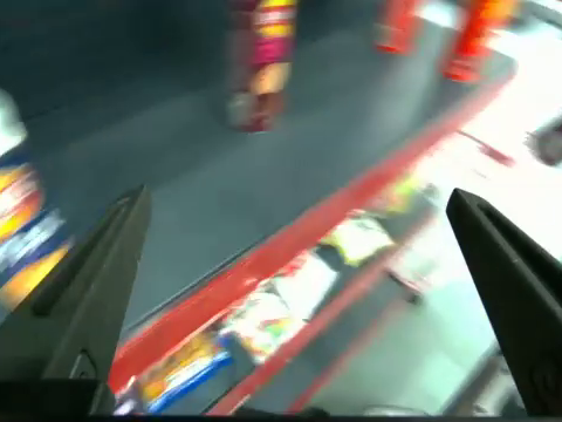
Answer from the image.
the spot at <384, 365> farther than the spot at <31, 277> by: 102.2 centimetres
